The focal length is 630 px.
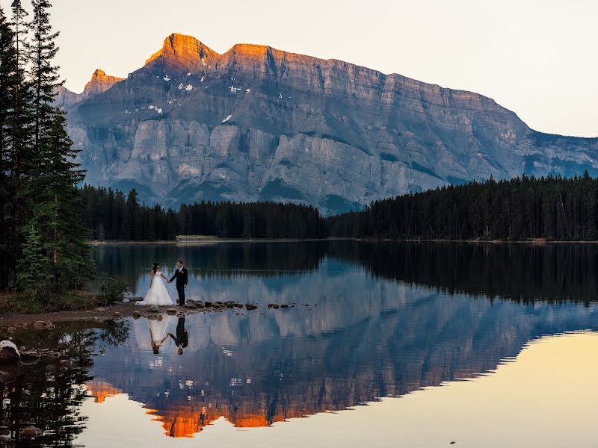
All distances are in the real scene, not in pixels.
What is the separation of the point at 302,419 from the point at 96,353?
1297 centimetres

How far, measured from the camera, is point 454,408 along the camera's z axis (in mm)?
21936

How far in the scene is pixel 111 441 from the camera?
1788 cm

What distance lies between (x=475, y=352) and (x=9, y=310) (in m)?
28.6

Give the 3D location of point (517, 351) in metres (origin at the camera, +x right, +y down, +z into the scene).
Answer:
(11.45, 6.68, 33.04)

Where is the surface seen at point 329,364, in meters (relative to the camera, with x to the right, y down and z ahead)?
(1.39, 6.46, 28.77)

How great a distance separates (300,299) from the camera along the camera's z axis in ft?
190

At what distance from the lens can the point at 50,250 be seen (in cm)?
4457

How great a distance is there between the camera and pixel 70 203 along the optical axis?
46.0 metres

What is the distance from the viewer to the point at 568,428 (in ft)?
65.7

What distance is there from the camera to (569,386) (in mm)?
25559

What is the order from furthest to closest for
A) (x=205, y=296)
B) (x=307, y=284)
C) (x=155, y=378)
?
(x=307, y=284) → (x=205, y=296) → (x=155, y=378)

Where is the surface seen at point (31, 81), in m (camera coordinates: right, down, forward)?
(-21.31, -11.41, 49.54)

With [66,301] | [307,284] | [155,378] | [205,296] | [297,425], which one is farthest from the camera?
[307,284]

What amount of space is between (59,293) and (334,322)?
794 inches

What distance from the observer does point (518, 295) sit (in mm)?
58526

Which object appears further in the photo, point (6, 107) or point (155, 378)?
point (6, 107)

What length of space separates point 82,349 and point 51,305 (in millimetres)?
13546

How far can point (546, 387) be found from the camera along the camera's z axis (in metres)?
25.1

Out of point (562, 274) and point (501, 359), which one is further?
point (562, 274)

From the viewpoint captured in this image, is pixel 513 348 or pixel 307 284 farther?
pixel 307 284

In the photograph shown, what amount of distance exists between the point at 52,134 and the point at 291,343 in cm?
2545

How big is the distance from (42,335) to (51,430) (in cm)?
1641
